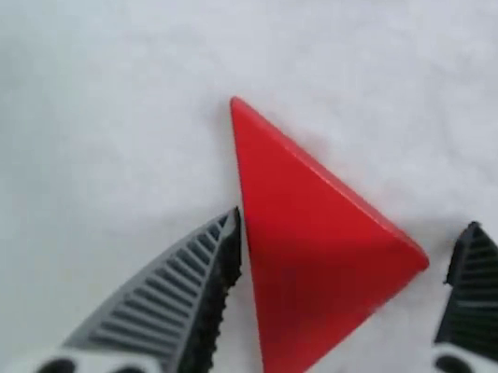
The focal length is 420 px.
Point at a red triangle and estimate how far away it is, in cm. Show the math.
Position in the image: (329, 258)
Edges: (248, 237), (387, 220)
Apparent size = √((387 - 248)² + (237 - 220)²) = 140 px
True size ≈ 3.9 cm
Depth = focal length × true size / apparent size = 420 × 3.9 / 140 = 11.7 cm
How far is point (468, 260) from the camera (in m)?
0.10
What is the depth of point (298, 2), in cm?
10.6
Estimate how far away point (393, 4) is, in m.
0.10
